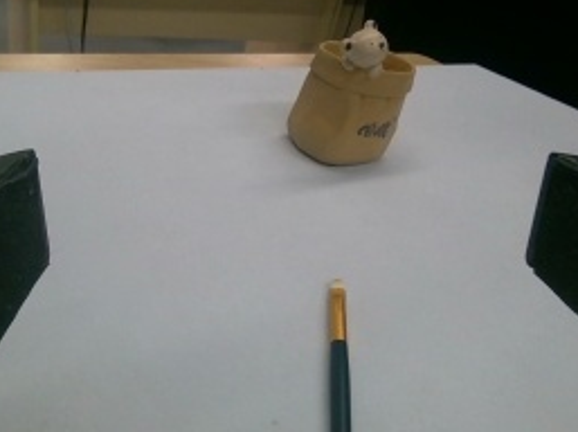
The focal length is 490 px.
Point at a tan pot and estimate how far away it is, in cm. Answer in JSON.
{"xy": [342, 115], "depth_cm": 35.0}
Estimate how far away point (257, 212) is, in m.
0.302
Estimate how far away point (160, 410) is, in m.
0.179
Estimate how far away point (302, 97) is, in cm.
37.4
